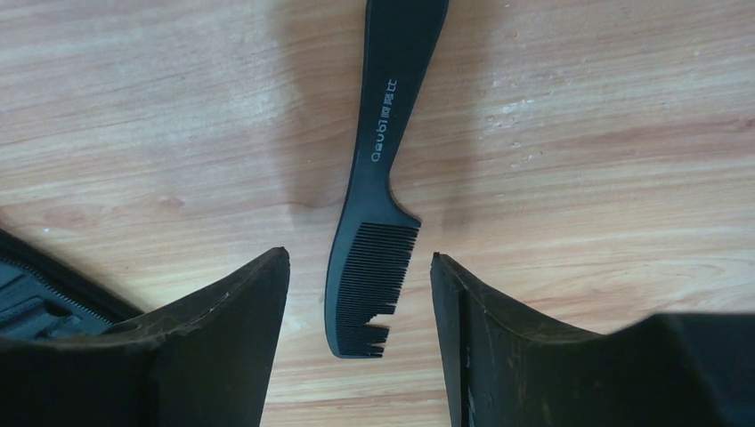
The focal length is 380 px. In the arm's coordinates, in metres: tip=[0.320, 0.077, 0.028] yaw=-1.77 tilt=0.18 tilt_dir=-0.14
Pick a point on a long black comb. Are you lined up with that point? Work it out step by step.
Long black comb: at (376, 235)
Spot straight below the gripper: (359, 234)
Gap right in the image ≈ 0.007 m
Gap up in the image ≈ -0.001 m
Image right, in the arm's axes = (cos(yaw), sin(yaw)) = (cos(-1.77), sin(-1.77)) = (-0.198, -0.980)
Image up, in the arm's axes = (-sin(yaw), cos(yaw)) = (0.980, -0.198)
Move = gap right × image right + gap up × image up = 0.007 × (-0.198, -0.980) + (-0.001) × (0.980, -0.198) = (-0.002, -0.007) m
Target = tip + move = (0.320, 0.077) + (-0.002, -0.007) = (0.318, 0.070) m
Distance to move = √((-0.002)² + (-0.007)²) = 0.007 m
Lined up (within 0.02 m)? 0.007 < 0.02, so yes
